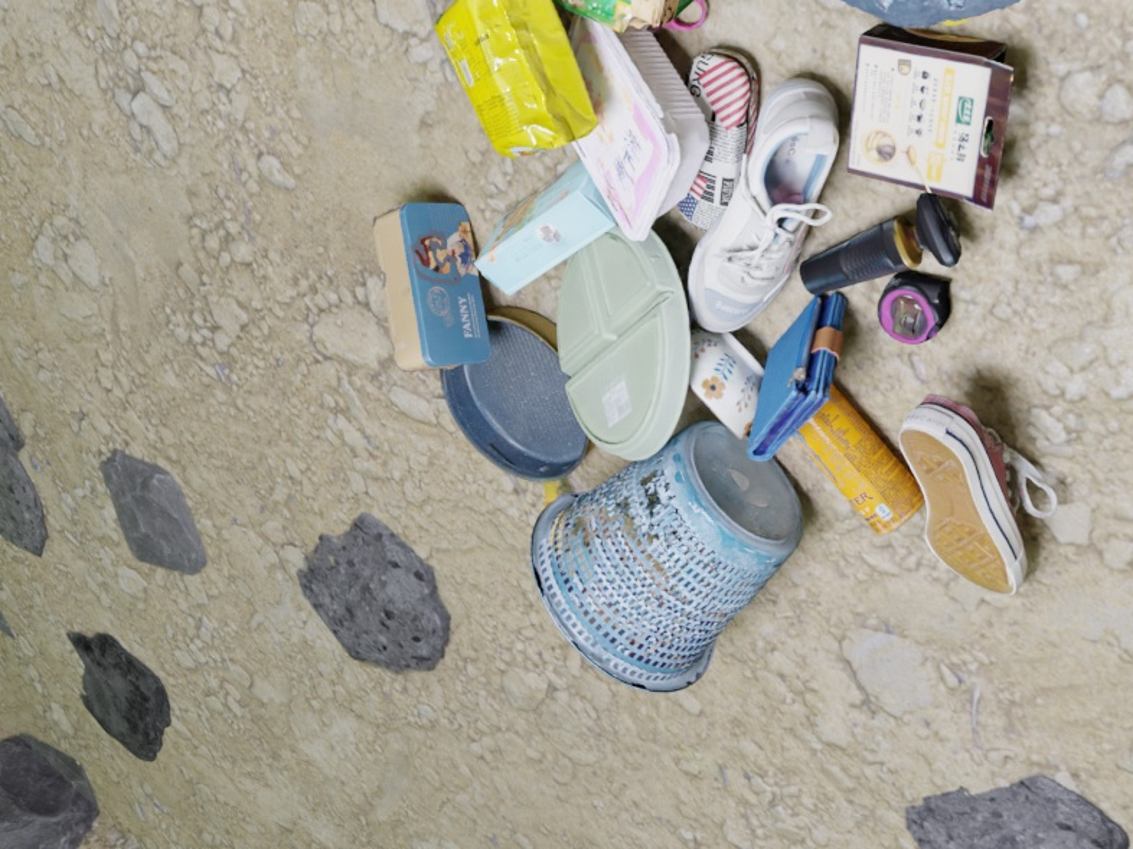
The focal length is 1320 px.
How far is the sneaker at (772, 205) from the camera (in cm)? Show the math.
Edges: (829, 90), (716, 332)
Physical size parallel to the image plane ≈ 22.1 cm
Size in the image = √((829 - 716)² + (332 - 90)²) = 267 px
Distance from the camera = focal length · physical size / size in the image = 1320 · 22.1 / 267 = 109.3 cm
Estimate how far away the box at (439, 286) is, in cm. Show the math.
Edges: (416, 202), (444, 368)
Physical size parallel to the image plane ≈ 17.1 cm
Size in the image = √((444 - 416)² + (368 - 202)²) = 168 px
Distance from the camera = focal length · physical size / size in the image = 1320 · 17.1 / 168 = 134.4 cm
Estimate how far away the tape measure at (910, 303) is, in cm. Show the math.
Edges: (877, 307), (951, 307)
Physical size parallel to the image plane ≈ 6.1 cm
Size in the image = 951 - 877 = 74 px
Distance from the camera = focal length · physical size / size in the image = 1320 · 6.1 / 74 = 108.8 cm
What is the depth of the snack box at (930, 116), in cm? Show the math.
Edges: (940, 33), (916, 188)
Physical size parallel to the image plane ≈ 11.8 cm
Size in the image = √((940 - 916)² + (188 - 33)²) = 157 px
Distance from the camera = focal length · physical size / size in the image = 1320 · 11.8 / 157 = 99.2 cm
